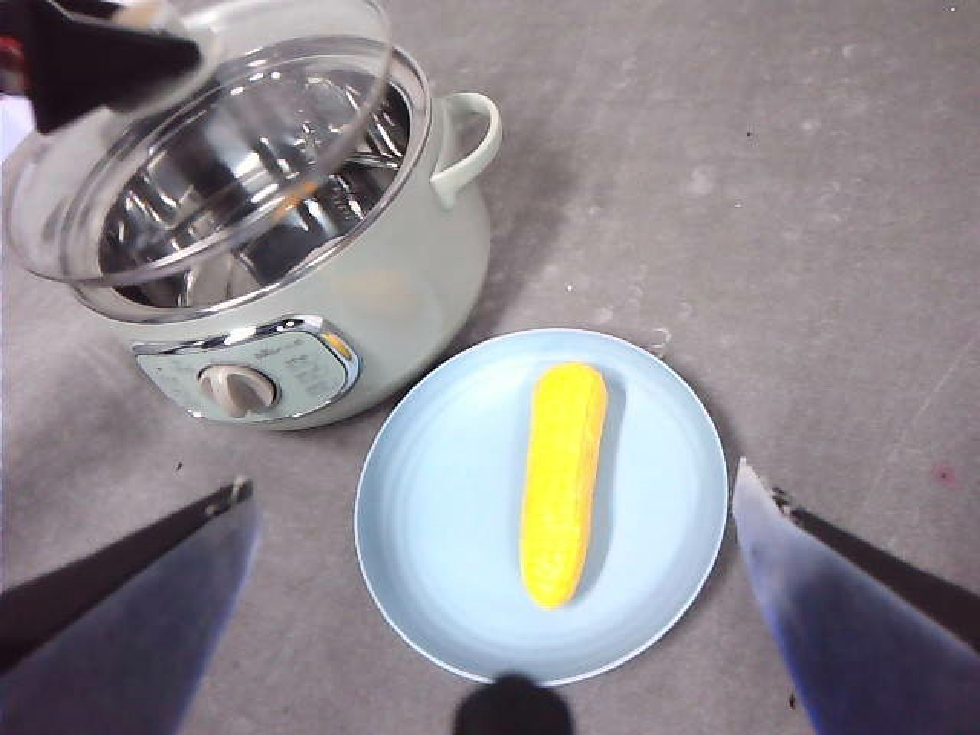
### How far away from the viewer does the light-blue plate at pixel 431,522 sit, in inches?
Around 15.3 in.

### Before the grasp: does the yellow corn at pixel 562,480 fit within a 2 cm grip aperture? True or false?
False.

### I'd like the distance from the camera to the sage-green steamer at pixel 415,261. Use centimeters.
Around 38.0 cm.

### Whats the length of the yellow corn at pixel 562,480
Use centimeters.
Around 13.2 cm.

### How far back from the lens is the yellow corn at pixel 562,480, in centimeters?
Around 35.1 cm.

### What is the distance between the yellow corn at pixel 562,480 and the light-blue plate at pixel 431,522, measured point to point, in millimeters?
Around 85 mm.

